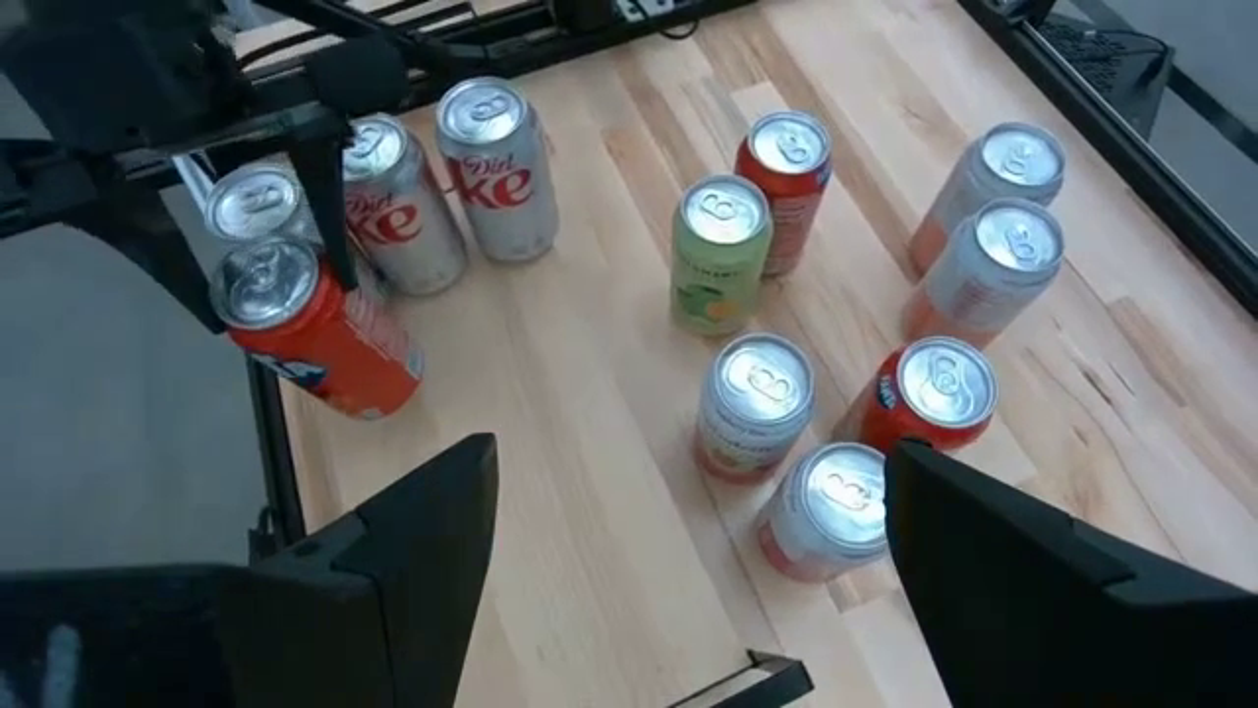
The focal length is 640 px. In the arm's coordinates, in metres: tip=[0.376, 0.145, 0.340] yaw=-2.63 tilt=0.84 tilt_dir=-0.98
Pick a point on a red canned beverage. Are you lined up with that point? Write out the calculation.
Red canned beverage: at (317, 331)
Going straight down, the gripper lands at: (700, 617)
Gap right in the image ≈ -0.188 m
Gap up in the image ≈ 0.123 m
Image right, in the arm's axes = (cos(yaw), sin(yaw)) = (cos(-2.63), sin(-2.63)) = (-0.872, -0.490)
Image up, in the arm's axes = (-sin(yaw), cos(yaw)) = (0.490, -0.872)
Move = gap right × image right + gap up × image up = -0.188 × (-0.872, -0.490) + 0.123 × (0.490, -0.872) = (0.224, -0.015) m
New position = tip + move = (0.376, 0.145) + (0.224, -0.015) = (0.600, 0.130) m
Distance to move = √(0.224² + (-0.015)²) = 0.225 m
Lined up (within 0.02 m)? 0.225 ≥ 0.02, so no
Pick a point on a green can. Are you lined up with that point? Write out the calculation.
Green can: at (722, 225)
Going straight down, the gripper lands at: (700, 617)
Gap right in the image ≈ 0.022 m
Gap up in the image ≈ 0.224 m
Image right, in the arm's axes = (cos(yaw), sin(yaw)) = (cos(-2.63), sin(-2.63)) = (-0.872, -0.490)
Image up, in the arm's axes = (-sin(yaw), cos(yaw)) = (0.490, -0.872)
Move = gap right × image right + gap up × image up = 0.022 × (-0.872, -0.490) + 0.224 × (0.490, -0.872) = (0.091, -0.206) m
New position = tip + move = (0.376, 0.145) + (0.091, -0.206) = (0.467, -0.061) m
Distance to move = √(0.091² + (-0.206)²) = 0.225 m
Lined up (within 0.02 m)? 0.225 ≥ 0.02, so no
